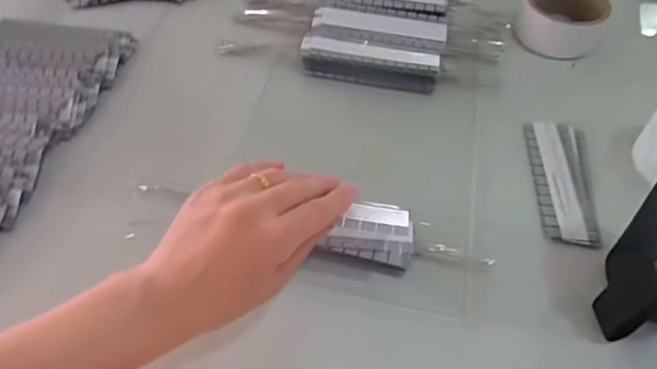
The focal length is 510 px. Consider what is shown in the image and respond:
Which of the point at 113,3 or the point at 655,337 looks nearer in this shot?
the point at 655,337

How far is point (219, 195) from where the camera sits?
0.979 ft

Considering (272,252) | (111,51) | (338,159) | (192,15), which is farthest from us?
(192,15)

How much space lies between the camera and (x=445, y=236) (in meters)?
0.393

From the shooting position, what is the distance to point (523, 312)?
1.197 ft

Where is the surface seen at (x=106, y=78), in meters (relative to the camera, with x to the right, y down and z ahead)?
(-0.211, -0.100, 0.486)

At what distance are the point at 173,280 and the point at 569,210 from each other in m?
0.311

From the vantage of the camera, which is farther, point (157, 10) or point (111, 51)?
point (157, 10)

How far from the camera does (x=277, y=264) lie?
297 mm

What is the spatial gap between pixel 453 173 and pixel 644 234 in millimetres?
153

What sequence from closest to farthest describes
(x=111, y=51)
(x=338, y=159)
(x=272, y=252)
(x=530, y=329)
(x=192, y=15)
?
(x=272, y=252) → (x=530, y=329) → (x=338, y=159) → (x=111, y=51) → (x=192, y=15)

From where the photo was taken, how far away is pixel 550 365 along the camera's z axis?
34.2cm

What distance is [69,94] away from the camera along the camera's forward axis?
455 mm

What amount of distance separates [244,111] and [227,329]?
0.670 ft

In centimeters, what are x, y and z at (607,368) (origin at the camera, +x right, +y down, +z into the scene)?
(18.6, 12.2, 34.2)

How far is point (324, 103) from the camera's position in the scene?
480 mm

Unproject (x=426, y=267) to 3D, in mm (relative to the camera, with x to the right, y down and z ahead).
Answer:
(71, 60, 373)

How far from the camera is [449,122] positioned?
472mm

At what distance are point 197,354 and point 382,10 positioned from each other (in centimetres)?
37.3

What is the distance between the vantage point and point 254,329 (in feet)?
1.160

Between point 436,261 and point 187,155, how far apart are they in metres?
0.227

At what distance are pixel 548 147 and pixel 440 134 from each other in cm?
9.6

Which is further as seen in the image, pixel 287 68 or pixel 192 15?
pixel 192 15
